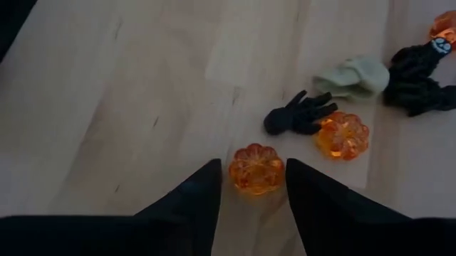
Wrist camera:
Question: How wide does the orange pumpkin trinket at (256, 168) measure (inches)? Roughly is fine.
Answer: roughly 1 in

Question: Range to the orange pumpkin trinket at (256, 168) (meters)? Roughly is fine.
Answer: Roughly 0.10 m.

